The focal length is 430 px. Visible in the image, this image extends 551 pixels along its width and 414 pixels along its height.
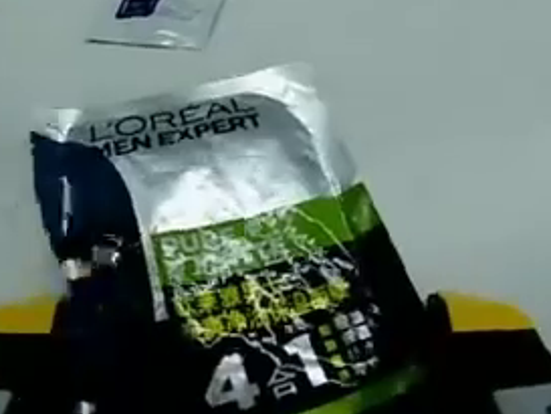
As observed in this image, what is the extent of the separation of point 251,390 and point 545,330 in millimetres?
102

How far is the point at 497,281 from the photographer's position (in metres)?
0.135

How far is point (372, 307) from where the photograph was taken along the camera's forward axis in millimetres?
116

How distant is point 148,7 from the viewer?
0.200 m

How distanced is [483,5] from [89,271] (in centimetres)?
24.6

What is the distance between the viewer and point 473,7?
0.693 feet

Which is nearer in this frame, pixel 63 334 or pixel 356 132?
pixel 63 334

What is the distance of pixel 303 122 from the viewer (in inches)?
6.24

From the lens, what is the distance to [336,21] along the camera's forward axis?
0.198 metres

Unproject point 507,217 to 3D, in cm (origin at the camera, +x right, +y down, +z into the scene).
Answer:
(8.8, 0.8, 14.7)

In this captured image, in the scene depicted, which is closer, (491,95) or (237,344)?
(237,344)

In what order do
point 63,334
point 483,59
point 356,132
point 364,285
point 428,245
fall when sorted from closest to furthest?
point 63,334, point 364,285, point 428,245, point 356,132, point 483,59

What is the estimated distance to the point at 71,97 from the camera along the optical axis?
0.551ft

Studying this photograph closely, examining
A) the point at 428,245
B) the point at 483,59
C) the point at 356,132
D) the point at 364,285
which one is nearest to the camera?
the point at 364,285

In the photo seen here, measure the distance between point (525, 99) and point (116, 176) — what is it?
0.599 feet

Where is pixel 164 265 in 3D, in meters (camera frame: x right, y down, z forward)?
(-0.031, 0.018, 0.119)

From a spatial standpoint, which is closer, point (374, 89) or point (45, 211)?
point (45, 211)

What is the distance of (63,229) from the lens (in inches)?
4.80

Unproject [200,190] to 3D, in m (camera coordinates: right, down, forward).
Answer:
(-0.023, -0.005, 0.132)

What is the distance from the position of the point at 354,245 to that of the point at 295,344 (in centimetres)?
3.5

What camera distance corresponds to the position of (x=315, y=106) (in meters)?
0.168

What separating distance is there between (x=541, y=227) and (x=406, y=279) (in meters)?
0.072

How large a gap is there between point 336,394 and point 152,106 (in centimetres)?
12.3
